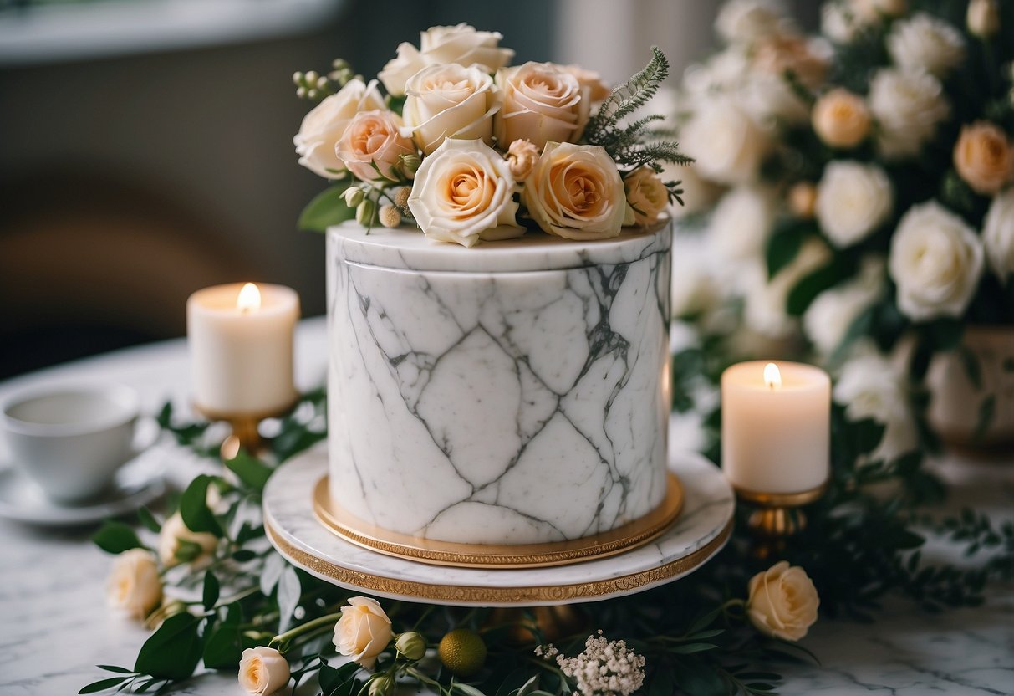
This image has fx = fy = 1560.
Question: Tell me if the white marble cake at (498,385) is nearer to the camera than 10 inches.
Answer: No.

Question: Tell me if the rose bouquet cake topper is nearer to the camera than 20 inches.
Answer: No.

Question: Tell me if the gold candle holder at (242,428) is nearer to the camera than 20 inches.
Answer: No.

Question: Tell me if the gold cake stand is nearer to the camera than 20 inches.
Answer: No.

